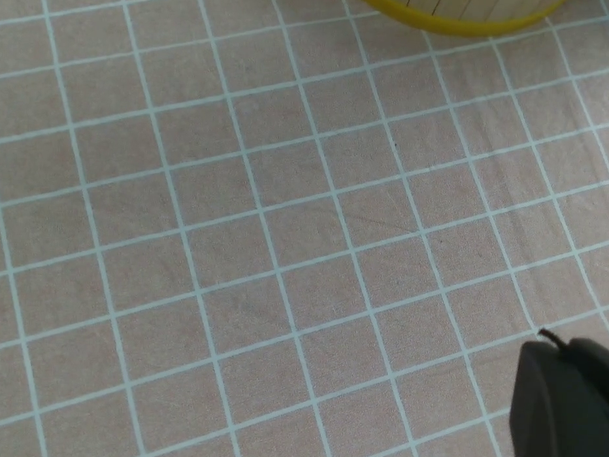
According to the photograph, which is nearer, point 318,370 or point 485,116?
point 318,370

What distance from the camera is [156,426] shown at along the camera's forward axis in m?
0.324

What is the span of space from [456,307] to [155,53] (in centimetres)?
24.9

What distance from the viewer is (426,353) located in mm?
351

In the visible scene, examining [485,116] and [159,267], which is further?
[485,116]

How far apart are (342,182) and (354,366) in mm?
114

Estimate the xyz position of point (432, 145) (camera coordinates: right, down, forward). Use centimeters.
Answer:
(8.5, -5.5, 38.8)

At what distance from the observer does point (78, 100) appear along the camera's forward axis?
0.370m

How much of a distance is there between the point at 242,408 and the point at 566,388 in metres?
0.263

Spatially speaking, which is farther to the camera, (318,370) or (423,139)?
(423,139)

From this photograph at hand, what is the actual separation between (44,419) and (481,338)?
252 mm

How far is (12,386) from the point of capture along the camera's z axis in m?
0.322

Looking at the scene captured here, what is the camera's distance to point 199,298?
345 millimetres

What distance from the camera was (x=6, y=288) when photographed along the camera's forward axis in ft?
1.101

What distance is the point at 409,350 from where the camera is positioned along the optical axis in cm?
35.0

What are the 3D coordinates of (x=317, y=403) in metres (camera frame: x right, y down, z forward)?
(0.008, 0.100, 0.336)

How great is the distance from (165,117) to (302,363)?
17.4 centimetres

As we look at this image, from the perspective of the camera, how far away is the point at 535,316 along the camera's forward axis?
36.5 cm

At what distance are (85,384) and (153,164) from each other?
0.132 m

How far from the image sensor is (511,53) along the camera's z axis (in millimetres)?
415

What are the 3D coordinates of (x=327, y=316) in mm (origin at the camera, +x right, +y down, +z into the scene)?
(13, 53, 350)
